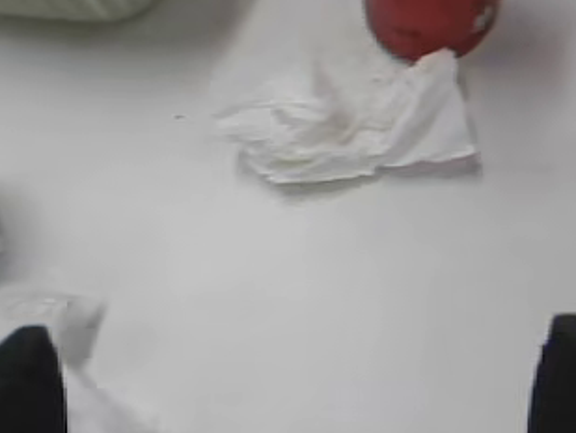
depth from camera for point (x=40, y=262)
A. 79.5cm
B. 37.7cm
B
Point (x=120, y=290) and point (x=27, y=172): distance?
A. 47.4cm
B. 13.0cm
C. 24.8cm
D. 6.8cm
D
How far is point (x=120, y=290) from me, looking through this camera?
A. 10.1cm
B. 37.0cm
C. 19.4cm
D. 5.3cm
B
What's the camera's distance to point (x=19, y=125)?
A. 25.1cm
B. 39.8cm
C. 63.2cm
B
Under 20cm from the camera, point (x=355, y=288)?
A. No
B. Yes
A
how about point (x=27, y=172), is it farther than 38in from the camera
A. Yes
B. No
B
